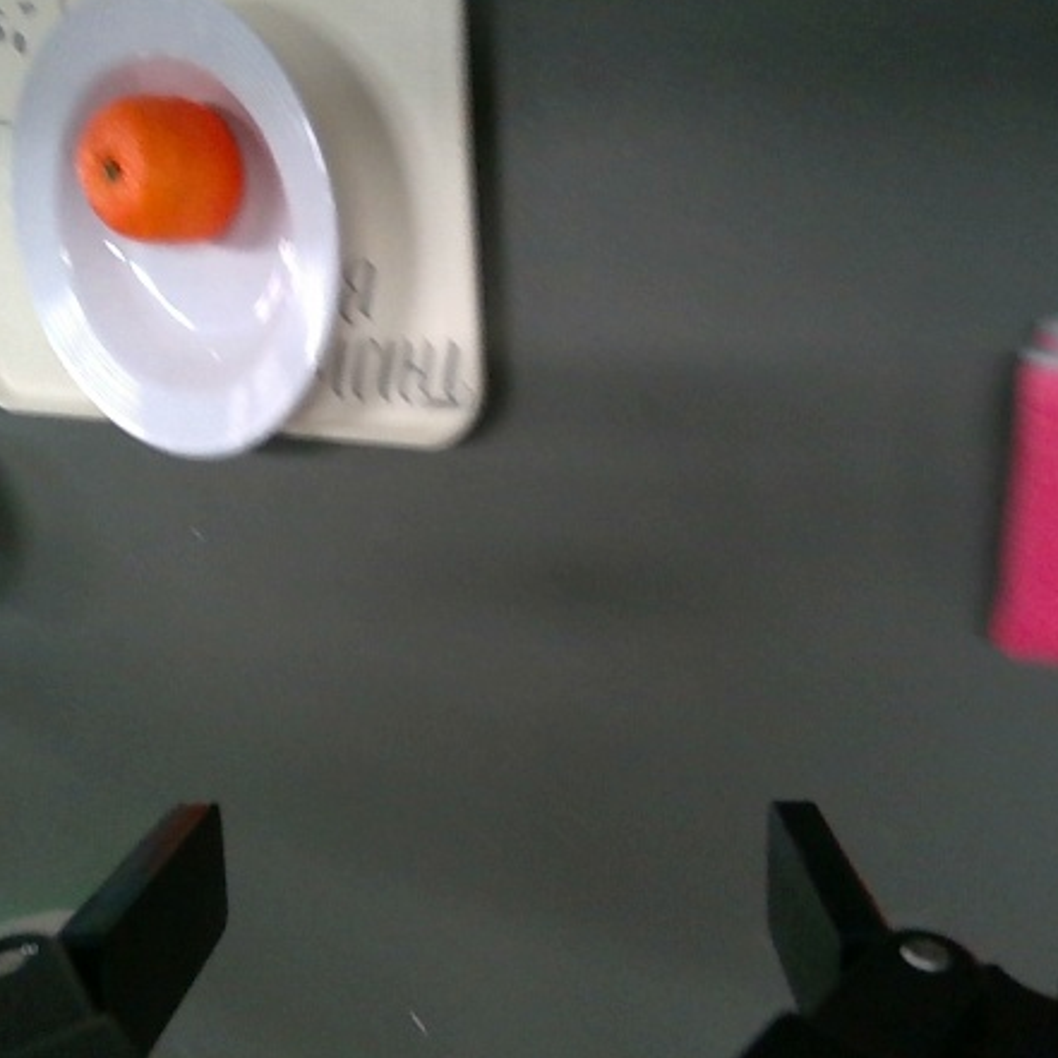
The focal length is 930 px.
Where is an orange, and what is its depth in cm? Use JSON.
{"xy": [157, 166], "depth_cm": 41.5}
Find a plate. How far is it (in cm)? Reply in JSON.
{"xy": [219, 349], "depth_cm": 49.2}
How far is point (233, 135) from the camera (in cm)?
44.7
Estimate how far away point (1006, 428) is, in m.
0.34
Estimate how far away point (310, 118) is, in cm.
40.2
